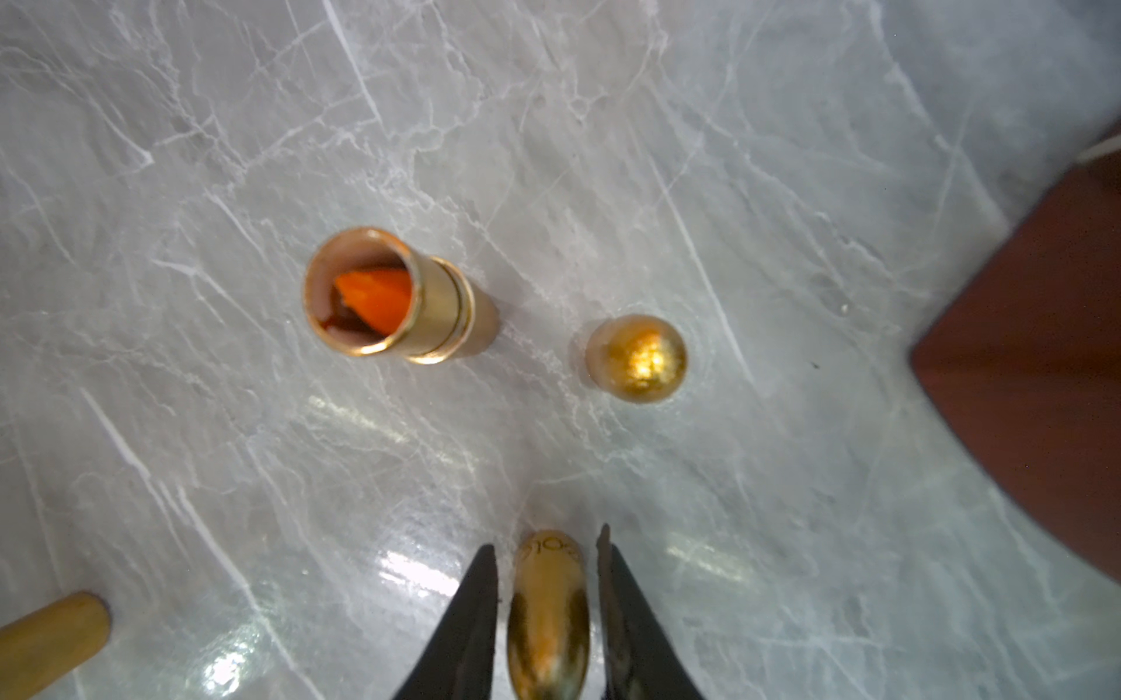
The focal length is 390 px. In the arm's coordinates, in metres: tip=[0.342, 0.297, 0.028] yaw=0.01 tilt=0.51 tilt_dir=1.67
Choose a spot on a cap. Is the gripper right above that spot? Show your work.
Cap: at (550, 618)
Where the gripper would land: (551, 565)
Error right in the image ≈ 0.000 m
Error up in the image ≈ -0.002 m
Image right, in the arm's axes = (cos(yaw), sin(yaw)) = (cos(0.01), sin(0.01)) = (1.000, 0.010)
Image up, in the arm's axes = (-sin(yaw), cos(yaw)) = (-0.010, 1.000)
Move = error right × image right + error up × image up = 0.000 × (1.000, 0.010) + (-0.002) × (-0.010, 1.000) = (0.000, -0.002) m
Target = tip + move = (0.342, 0.297) + (0.000, -0.002) = (0.342, 0.295) m
Length of the move = √(0.000² + (-0.002)²) = 0.002 m
Lined up (within 0.02 m)? 0.002 < 0.02, so yes
